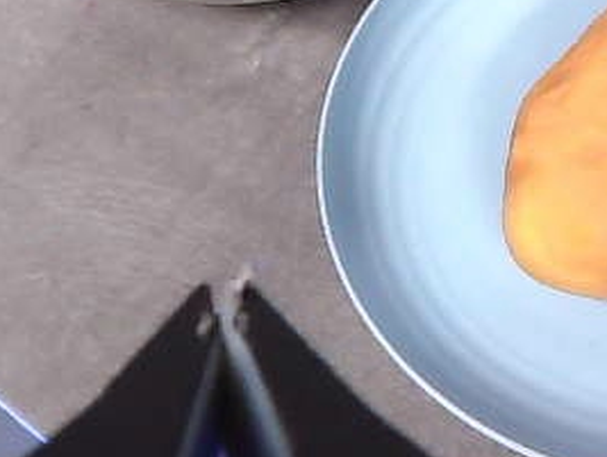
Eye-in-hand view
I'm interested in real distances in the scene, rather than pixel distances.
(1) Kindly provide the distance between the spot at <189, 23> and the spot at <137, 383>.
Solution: ~314 mm.
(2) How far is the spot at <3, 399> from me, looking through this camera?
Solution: ~370 mm.
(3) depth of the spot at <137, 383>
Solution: ~102 mm.
